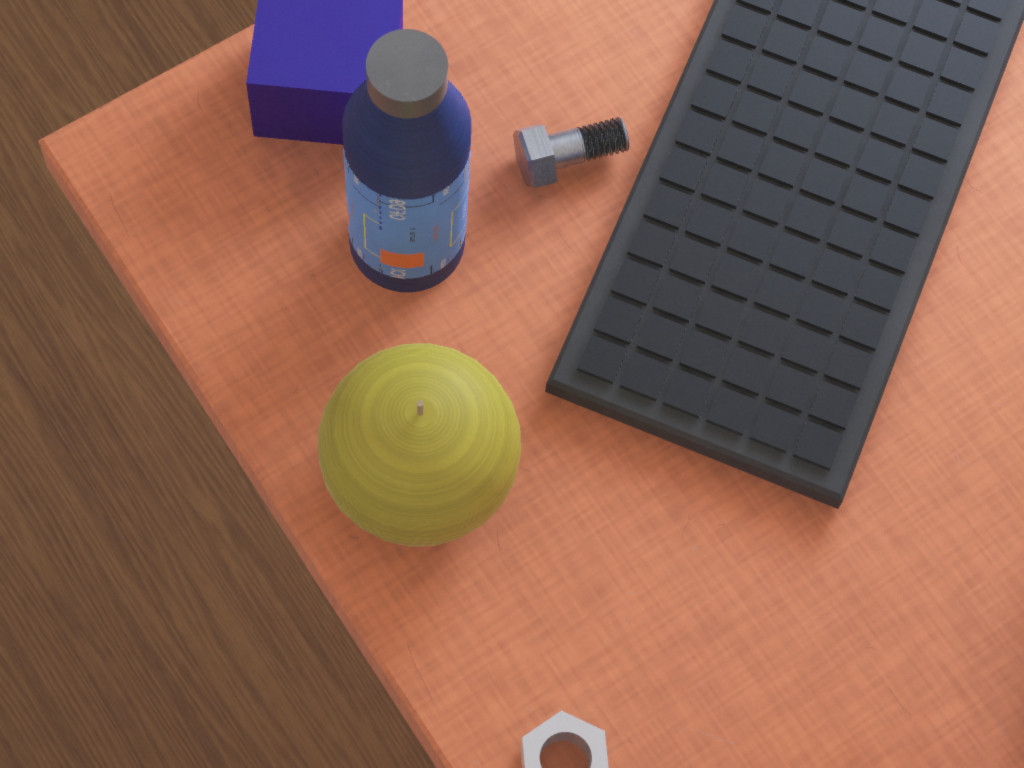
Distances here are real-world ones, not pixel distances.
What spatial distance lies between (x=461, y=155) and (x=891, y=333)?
0.21 metres

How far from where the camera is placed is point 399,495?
0.85 metres

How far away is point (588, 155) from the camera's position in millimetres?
958

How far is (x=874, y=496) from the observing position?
3.025 feet

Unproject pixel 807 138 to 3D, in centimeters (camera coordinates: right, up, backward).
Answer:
(12.7, 10.5, -96.1)

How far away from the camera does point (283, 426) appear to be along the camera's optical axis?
3.023ft

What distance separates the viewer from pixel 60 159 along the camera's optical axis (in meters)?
0.96

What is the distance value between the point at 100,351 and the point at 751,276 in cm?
82.7

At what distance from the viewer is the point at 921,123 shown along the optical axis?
96.9 cm

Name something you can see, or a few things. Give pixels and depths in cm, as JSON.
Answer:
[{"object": "bottle", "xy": [407, 164], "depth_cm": 84.0}]

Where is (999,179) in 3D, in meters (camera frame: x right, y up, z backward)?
(0.213, 0.089, -0.977)

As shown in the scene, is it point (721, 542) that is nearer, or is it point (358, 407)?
point (358, 407)

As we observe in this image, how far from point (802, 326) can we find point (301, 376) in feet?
0.69

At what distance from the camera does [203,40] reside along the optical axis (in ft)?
5.75

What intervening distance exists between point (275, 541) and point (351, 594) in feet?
2.37

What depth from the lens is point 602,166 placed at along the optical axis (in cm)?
97.1

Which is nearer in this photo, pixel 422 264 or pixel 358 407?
pixel 358 407
